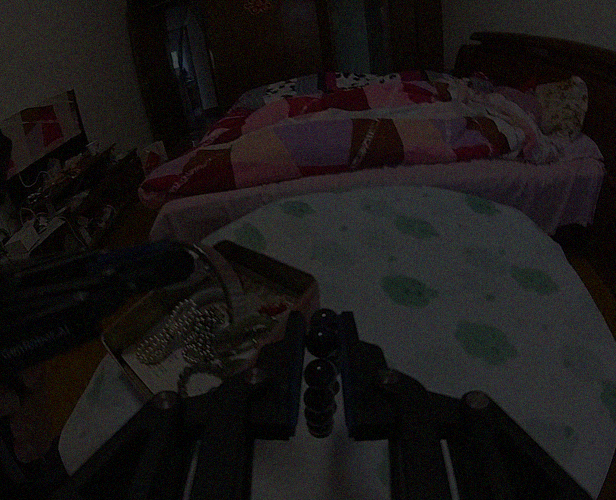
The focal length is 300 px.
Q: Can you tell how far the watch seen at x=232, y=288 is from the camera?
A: 14.4 cm
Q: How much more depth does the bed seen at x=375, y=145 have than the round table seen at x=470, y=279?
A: 57.4 cm
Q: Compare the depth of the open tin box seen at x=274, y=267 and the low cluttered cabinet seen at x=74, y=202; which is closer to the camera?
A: the open tin box
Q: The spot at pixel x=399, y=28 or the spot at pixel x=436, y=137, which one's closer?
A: the spot at pixel x=436, y=137
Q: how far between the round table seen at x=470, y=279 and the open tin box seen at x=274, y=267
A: 23.0 cm
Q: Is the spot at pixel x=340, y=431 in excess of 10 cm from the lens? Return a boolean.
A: true
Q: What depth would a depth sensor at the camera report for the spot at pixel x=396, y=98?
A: 108.4 cm
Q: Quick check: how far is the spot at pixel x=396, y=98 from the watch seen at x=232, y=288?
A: 122.0 cm
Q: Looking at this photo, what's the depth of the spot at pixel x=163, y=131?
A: 311.2 cm
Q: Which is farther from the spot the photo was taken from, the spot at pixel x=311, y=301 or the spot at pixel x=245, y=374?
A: the spot at pixel x=311, y=301
